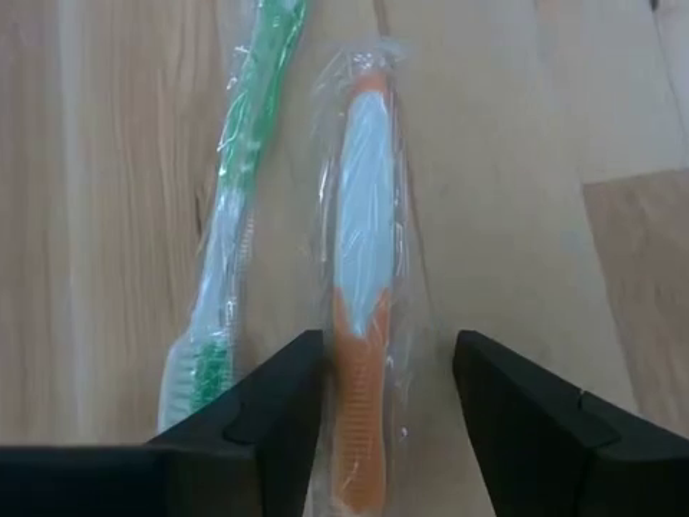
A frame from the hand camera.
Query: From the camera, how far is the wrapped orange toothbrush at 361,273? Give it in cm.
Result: 10.6 cm
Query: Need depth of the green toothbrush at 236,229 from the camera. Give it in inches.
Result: 4.5 in
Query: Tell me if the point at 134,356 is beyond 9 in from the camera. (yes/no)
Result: no
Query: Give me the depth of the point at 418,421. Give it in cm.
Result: 10.5 cm
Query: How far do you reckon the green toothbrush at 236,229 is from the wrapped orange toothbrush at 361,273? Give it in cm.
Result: 3.3 cm
